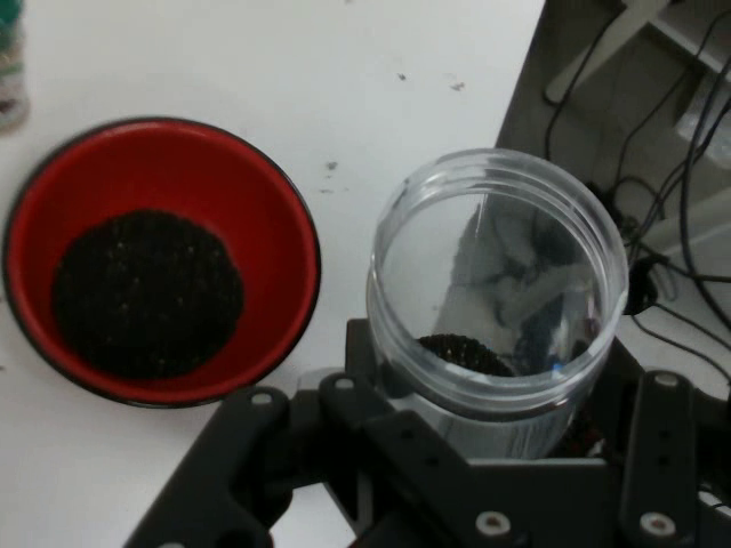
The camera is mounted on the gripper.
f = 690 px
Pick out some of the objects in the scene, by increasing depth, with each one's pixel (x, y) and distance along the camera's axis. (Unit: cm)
black seeds: [139, 293]; 36.9 cm
bottle with green cap: [14, 103]; 37.3 cm
red bowl: [208, 176]; 39.7 cm

